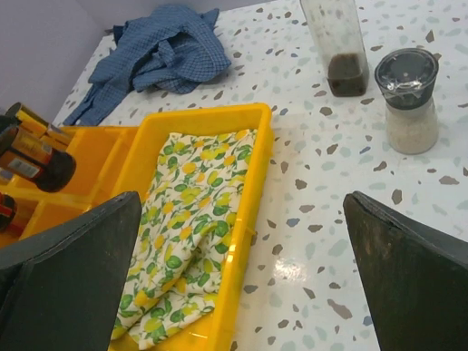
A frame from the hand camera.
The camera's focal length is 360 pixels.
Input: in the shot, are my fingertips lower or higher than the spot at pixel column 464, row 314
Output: Higher
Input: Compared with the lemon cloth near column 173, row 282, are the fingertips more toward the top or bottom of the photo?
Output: Top
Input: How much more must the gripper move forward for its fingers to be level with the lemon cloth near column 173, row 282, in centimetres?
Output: ~8.9cm
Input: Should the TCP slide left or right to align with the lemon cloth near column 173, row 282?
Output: Left
